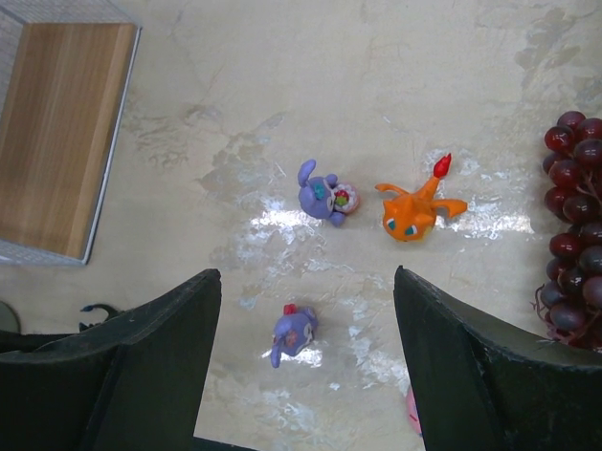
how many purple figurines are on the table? There are two purple figurines.
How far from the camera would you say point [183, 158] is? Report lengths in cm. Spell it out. forty-three centimetres
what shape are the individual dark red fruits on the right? They're round, like small balls.
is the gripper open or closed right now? The gripper is open, with a clear gap between its fingers.
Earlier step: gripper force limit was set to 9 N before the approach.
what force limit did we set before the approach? 9 N
